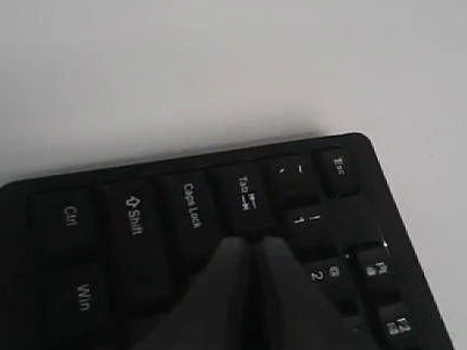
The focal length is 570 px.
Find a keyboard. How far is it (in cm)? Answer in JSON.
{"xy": [87, 256], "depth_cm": 17.1}
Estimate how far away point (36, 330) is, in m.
0.16
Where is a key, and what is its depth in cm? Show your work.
Position in the image: (141, 277)
Edges: (122, 182), (148, 310)
Apparent size = sqrt((148 - 122)^2 + (310 - 182)^2) = 131 px
Physical size ≈ 4.1 cm
Depth = focal length * physical size / apparent size = 570 * 4.1 / 131 = 17.8 cm
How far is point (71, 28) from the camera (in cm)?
22.6
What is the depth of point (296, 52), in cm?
25.5
